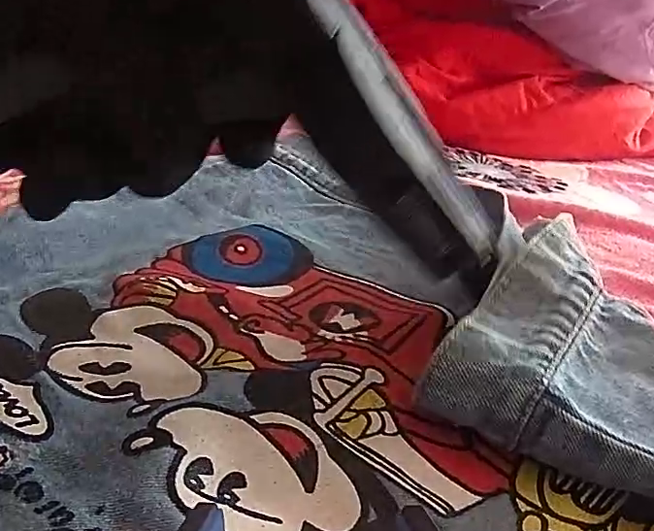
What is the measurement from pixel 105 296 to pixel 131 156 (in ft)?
0.30

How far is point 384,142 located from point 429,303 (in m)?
0.11

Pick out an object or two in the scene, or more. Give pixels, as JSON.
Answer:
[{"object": "folded-in sleeve cuff", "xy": [542, 316]}]

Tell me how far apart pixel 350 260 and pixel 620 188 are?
0.36 metres

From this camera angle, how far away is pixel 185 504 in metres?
0.17

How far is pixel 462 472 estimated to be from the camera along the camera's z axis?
0.21 metres

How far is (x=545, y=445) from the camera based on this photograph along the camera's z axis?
206mm

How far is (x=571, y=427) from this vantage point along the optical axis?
0.20 metres

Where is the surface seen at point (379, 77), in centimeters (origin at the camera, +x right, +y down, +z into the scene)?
(1.5, -5.2, 19.5)

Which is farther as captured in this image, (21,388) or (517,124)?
(517,124)

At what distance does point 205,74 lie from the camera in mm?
181

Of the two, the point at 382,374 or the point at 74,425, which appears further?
the point at 382,374

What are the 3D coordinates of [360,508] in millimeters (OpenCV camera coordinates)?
(9, 66, 191)

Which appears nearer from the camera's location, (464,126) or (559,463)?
(559,463)

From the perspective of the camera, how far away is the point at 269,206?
362mm

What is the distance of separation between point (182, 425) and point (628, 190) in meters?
0.49

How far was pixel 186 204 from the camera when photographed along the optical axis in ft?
1.15

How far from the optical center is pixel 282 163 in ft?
1.36
